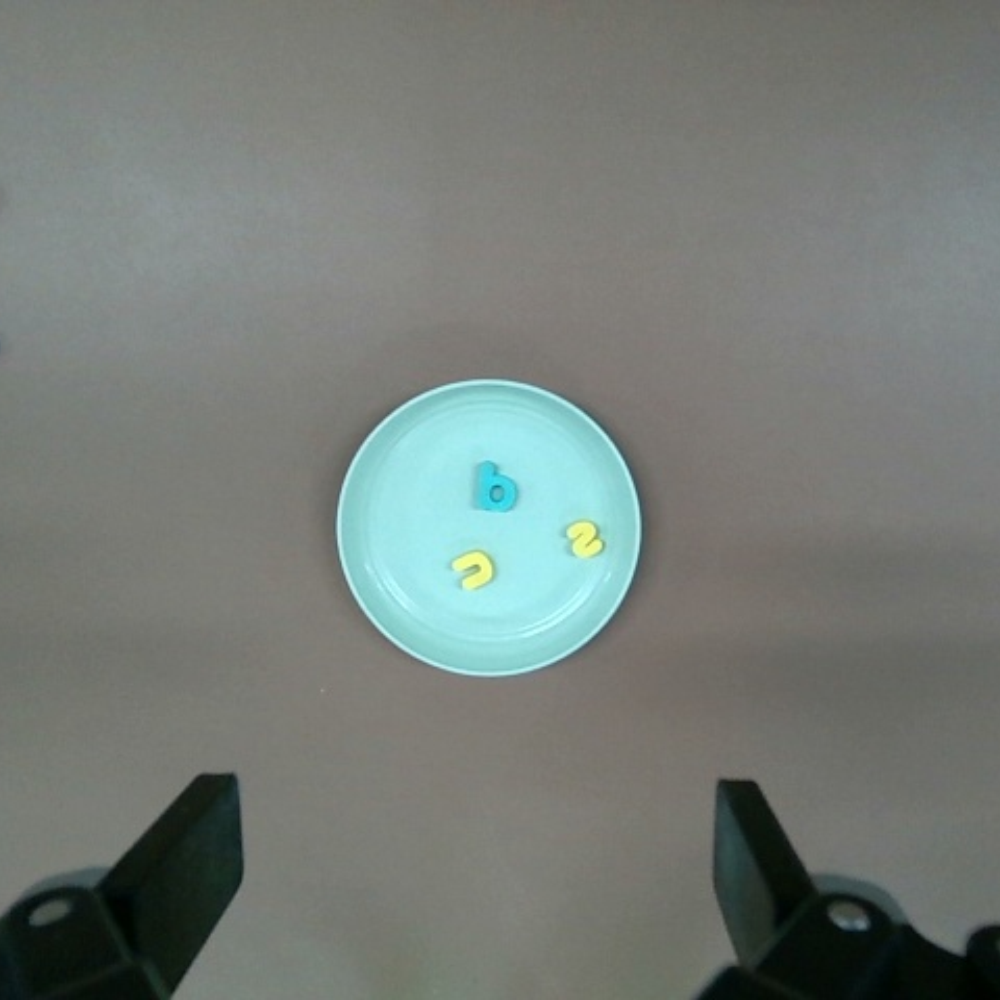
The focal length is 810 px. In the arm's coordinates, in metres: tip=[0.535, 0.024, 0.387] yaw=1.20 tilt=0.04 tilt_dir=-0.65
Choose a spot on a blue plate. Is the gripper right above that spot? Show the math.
Blue plate: pixel (484, 467)
Where the gripper would land: (523, 502)
Offset right in the image ≈ -0.026 m
Offset up in the image ≈ 0.024 m
Image right, in the arm's axes = (cos(yaw), sin(yaw)) = (cos(1.20), sin(1.20)) = (0.362, 0.932)
Image up, in the arm's axes = (-sin(yaw), cos(yaw)) = (-0.932, 0.362)
Move = offset right · image right + offset up · image up = -0.026 · (0.362, 0.932) + 0.024 · (-0.932, 0.362) = (-0.032, -0.016) m
Goal = tip + move = (0.535, 0.024) + (-0.032, -0.016) = (0.503, 0.008) m
Length of the move = √((-0.032)² + (-0.016)²) = 0.036 m
Lined up (within 0.02 m)? 0.036 ≥ 0.02, so no
